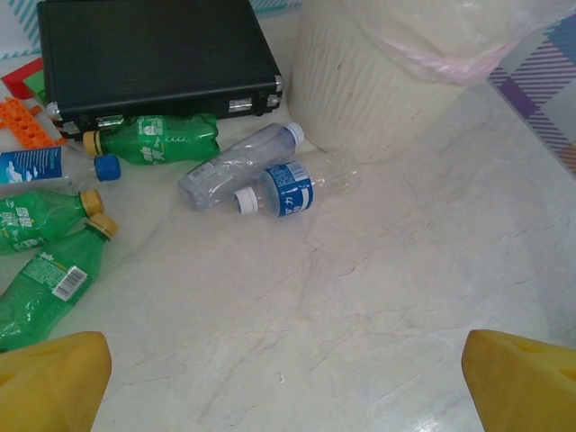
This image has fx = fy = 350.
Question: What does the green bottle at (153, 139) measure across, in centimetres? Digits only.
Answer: 5.9

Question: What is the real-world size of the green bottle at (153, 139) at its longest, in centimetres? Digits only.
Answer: 16.0

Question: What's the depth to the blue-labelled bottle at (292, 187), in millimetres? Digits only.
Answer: 420

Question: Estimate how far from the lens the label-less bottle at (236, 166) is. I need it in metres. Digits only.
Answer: 0.433

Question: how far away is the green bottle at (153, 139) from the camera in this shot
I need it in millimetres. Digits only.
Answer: 422

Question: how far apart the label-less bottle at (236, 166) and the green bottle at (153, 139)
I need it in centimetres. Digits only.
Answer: 10.3

